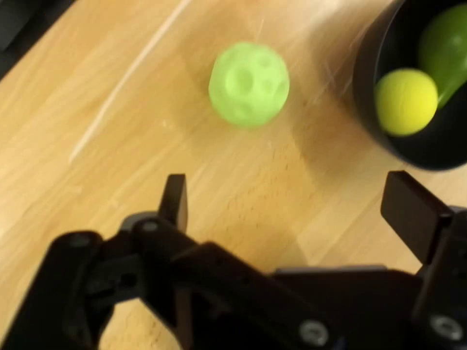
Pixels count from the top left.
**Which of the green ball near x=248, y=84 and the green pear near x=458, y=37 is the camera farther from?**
The green pear

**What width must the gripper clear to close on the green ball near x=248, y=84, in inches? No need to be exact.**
2 in

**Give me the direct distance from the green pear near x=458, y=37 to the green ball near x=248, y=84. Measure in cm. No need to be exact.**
20 cm

